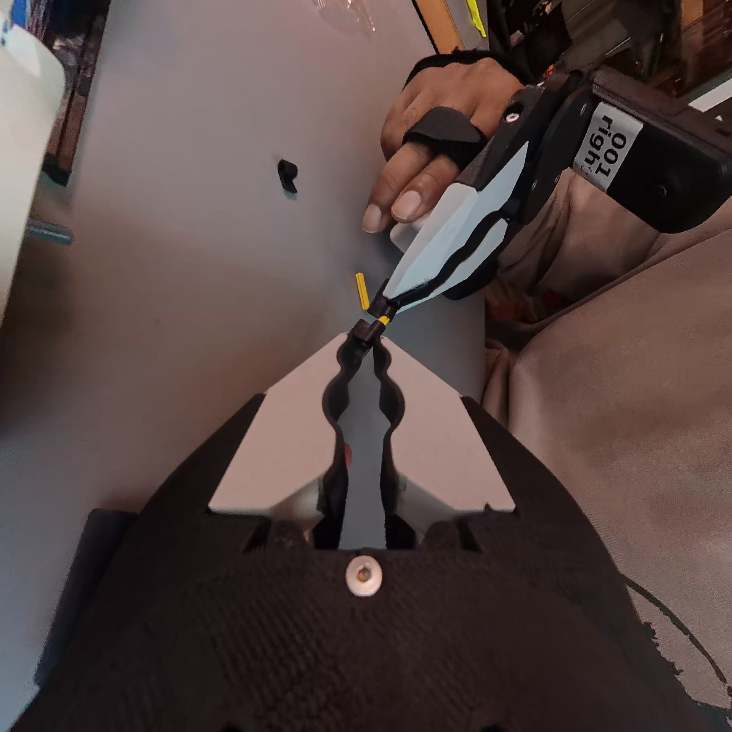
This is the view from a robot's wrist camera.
Work out how far the loose yellow pin seen at (x=361, y=290) is from the camera's viewpoint. In cm, please.
=> 19.2 cm
What's the camera depth reading for the spot at (x=42, y=27), in cm?
=> 8.7 cm
How far back from the lens is the counter seen at (x=198, y=277), in cm?
=> 12.1 cm
How far do you reckon the loose yellow pin seen at (x=361, y=290) is from the spot at (x=201, y=400), in cm?
=> 11.5 cm
Looking at this photo, what's the depth of the spot at (x=76, y=448), in cm?
=> 8.5 cm
